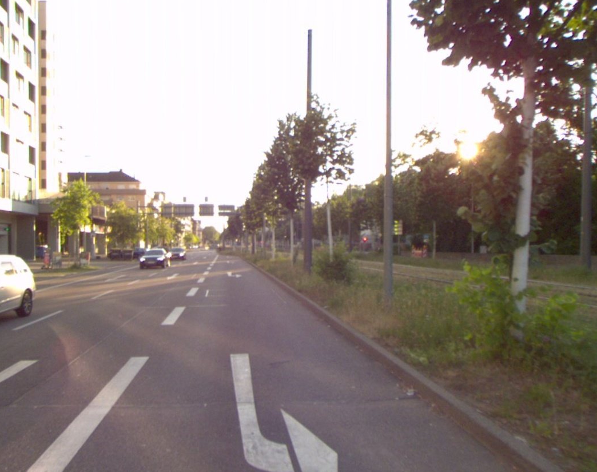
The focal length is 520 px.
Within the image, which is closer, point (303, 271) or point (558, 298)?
point (558, 298)

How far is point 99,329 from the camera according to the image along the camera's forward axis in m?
10.2

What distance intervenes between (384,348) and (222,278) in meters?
17.2

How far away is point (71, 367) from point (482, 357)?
5329 mm

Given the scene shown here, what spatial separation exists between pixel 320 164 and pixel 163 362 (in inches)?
365

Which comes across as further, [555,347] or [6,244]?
[6,244]

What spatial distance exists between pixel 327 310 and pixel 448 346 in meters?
5.23

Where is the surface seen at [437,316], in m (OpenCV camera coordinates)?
(2.37, 1.45, 9.55)

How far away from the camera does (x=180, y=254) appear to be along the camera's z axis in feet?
180

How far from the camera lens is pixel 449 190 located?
3610 cm

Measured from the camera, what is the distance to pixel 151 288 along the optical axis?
20.1 m

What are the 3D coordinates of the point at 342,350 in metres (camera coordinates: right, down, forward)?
(0.60, 1.76, 8.04)

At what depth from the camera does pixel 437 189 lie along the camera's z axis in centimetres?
3622

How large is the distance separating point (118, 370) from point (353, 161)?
11.3 m

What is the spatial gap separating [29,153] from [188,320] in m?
39.2

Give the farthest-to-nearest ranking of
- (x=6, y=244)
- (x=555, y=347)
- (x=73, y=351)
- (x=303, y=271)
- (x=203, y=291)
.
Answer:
1. (x=6, y=244)
2. (x=303, y=271)
3. (x=203, y=291)
4. (x=73, y=351)
5. (x=555, y=347)

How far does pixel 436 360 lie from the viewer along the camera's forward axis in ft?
21.2

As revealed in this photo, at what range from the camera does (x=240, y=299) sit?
15.4 m

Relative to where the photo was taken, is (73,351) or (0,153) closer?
(73,351)

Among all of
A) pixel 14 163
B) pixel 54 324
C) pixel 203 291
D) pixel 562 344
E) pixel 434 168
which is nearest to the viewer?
pixel 562 344

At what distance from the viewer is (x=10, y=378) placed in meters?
6.40

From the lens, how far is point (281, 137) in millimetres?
25542

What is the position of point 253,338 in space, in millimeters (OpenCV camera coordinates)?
(-869, 1821, 9112)
